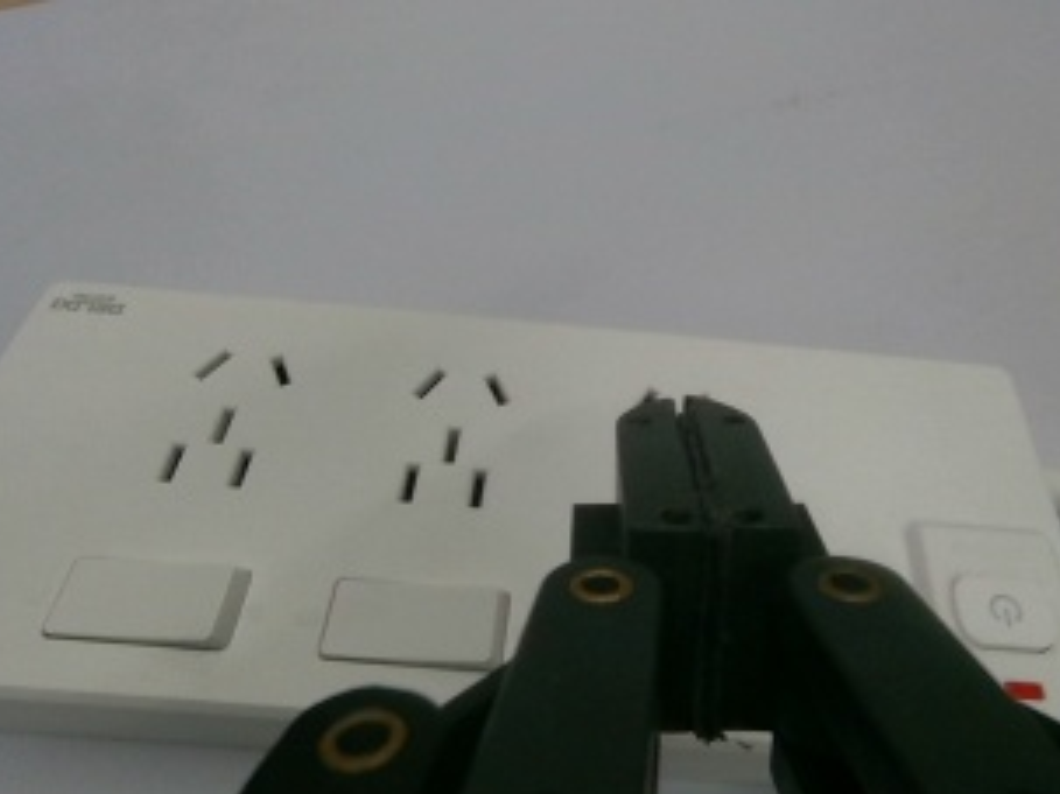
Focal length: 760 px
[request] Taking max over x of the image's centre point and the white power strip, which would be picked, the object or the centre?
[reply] the centre
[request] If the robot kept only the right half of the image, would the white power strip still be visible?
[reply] no
